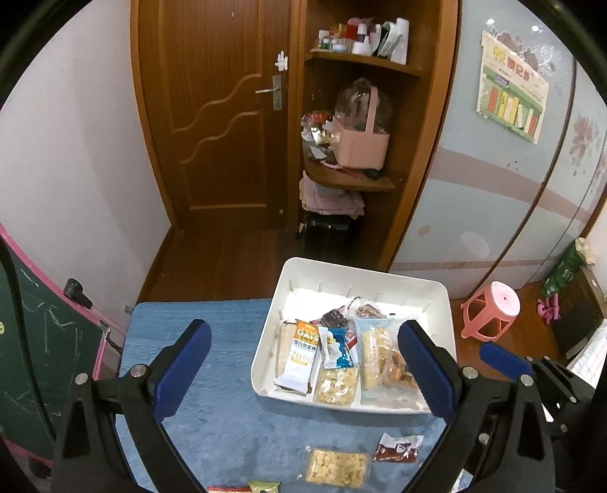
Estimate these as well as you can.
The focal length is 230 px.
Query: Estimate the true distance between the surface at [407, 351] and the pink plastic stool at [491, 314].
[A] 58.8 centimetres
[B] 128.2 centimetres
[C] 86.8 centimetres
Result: B
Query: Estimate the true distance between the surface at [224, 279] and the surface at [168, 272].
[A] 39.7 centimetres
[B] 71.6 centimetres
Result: A
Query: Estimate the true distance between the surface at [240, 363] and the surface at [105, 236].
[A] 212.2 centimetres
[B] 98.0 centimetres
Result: B
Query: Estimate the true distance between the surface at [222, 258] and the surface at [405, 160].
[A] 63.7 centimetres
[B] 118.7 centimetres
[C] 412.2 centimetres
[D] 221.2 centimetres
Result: B
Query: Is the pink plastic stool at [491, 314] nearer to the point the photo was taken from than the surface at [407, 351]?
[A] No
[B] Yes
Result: A
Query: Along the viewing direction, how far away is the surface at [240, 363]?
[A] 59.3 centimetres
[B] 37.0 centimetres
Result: B
